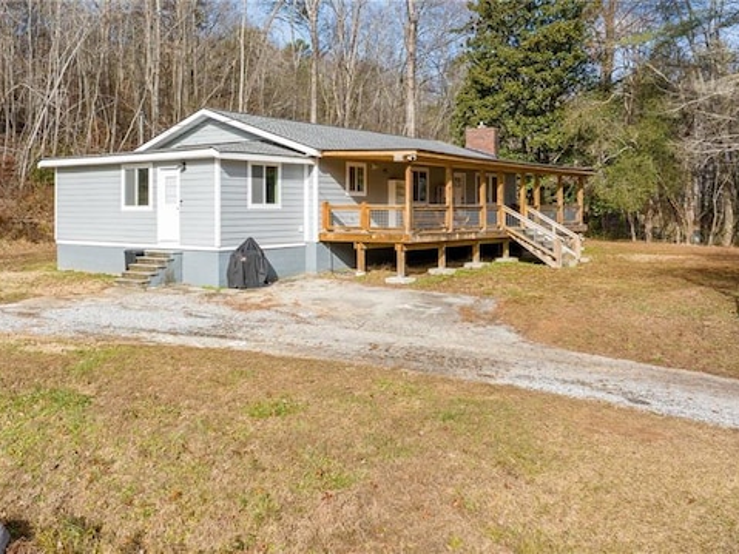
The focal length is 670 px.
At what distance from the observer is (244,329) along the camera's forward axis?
9959 millimetres

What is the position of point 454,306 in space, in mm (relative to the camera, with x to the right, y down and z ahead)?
(1572, 548, 12642)

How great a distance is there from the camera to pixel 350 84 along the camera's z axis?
117 feet

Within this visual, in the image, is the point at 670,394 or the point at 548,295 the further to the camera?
the point at 548,295

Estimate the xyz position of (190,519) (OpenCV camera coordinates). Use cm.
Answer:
(-128, 174, 471)

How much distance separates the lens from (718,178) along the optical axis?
29.2 m

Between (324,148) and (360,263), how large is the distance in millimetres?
2929

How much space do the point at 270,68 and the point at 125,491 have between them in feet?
113

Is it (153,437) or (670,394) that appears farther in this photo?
(670,394)

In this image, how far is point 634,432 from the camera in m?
5.82

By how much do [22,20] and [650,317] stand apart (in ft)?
90.7

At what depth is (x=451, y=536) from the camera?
4.35 m

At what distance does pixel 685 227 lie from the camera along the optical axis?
99.3 feet

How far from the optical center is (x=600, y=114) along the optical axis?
2937 centimetres

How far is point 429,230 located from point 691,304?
6011mm

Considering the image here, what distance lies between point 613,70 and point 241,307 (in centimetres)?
2568

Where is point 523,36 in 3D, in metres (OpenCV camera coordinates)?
(6.93, -10.88, 30.78)

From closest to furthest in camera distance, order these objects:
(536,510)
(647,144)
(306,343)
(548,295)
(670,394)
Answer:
(536,510) → (670,394) → (306,343) → (548,295) → (647,144)

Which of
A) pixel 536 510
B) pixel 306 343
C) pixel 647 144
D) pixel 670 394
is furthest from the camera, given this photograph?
pixel 647 144

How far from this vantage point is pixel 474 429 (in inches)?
225

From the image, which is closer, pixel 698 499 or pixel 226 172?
pixel 698 499

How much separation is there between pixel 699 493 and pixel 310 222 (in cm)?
1249

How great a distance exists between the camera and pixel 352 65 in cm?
3615
